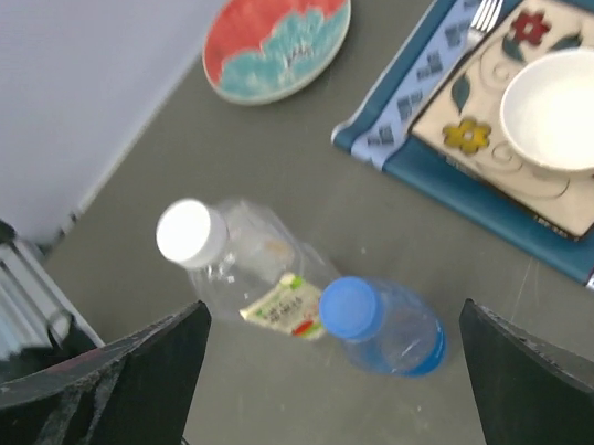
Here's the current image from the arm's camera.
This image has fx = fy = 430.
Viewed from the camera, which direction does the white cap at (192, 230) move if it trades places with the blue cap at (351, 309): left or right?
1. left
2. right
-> 2
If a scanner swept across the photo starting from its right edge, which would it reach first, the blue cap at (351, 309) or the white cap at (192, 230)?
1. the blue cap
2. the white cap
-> 1
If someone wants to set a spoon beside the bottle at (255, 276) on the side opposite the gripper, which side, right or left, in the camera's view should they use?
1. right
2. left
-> 2
